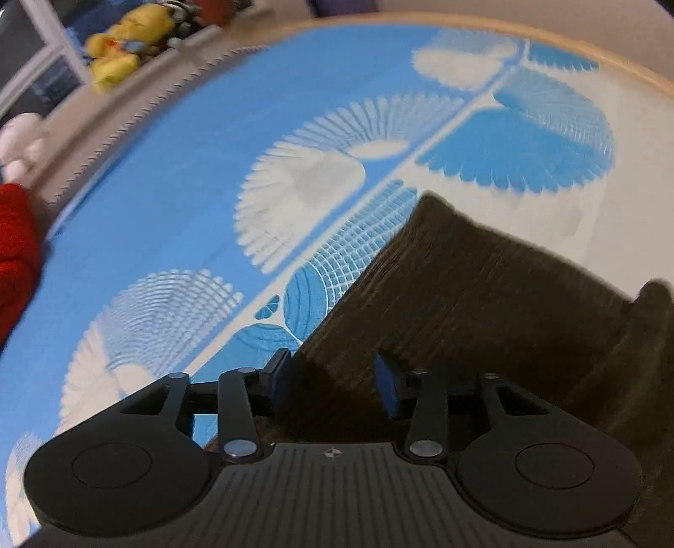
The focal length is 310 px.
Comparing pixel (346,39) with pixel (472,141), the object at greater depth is pixel (346,39).
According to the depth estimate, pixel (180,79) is 0.80 meters from the camera.
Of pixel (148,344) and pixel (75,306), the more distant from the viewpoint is pixel (75,306).
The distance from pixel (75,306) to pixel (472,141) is 0.51 meters.
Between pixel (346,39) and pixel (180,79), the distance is 0.63 meters.
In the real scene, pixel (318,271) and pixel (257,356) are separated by 0.07 meters, point to point.
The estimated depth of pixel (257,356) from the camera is 0.20 meters.
